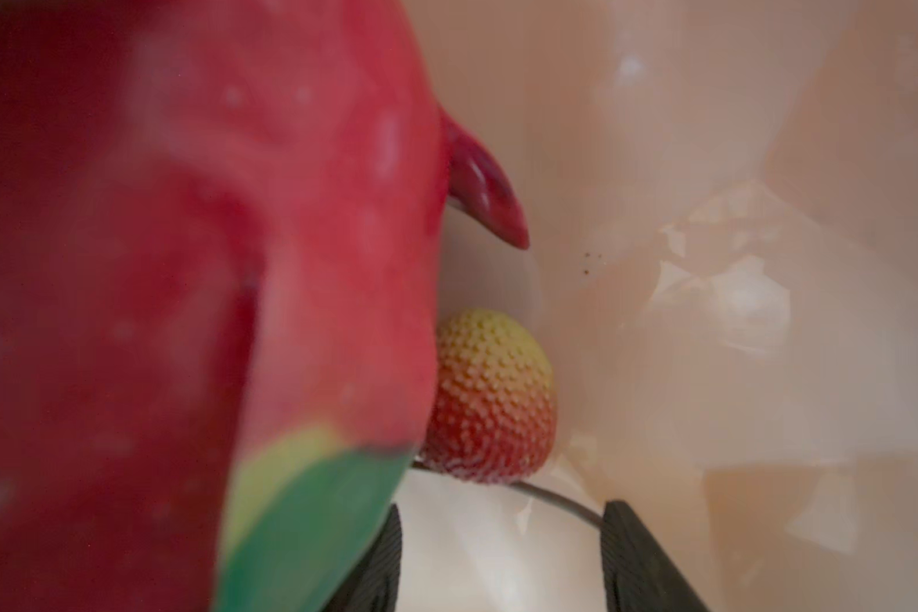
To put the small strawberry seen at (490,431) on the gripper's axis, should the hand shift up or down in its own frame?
up
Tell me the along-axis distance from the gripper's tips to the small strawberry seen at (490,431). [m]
around 0.007 m
